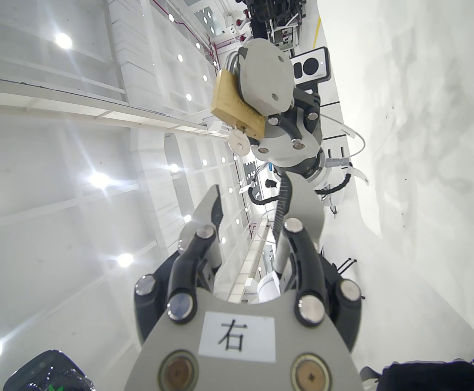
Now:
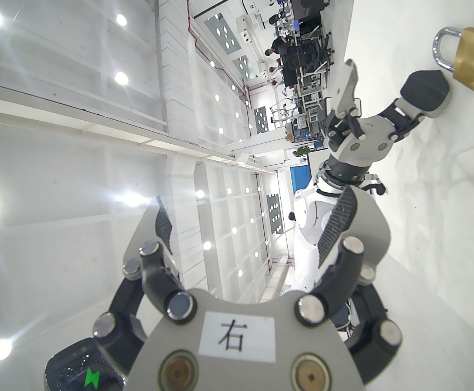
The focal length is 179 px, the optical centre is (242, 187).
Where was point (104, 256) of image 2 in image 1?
[79, 243]
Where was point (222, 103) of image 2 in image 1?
[186, 64]
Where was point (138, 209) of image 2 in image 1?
[107, 190]
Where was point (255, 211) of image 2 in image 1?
[233, 181]
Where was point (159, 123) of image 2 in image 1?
[115, 91]
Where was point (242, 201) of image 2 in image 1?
[219, 172]
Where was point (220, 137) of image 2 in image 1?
[189, 104]
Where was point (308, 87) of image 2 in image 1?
[279, 43]
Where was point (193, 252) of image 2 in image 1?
[174, 226]
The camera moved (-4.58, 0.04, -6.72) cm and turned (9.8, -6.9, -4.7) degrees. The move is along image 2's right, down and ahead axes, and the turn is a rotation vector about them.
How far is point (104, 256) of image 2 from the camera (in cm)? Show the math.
In image 1: (79, 243)
Lens distortion: too large to triangulate
Estimated depth: about 271.2 cm
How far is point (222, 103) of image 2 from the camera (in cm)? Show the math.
In image 1: (186, 64)
Lens distortion: too large to triangulate
Estimated depth: about 648.4 cm
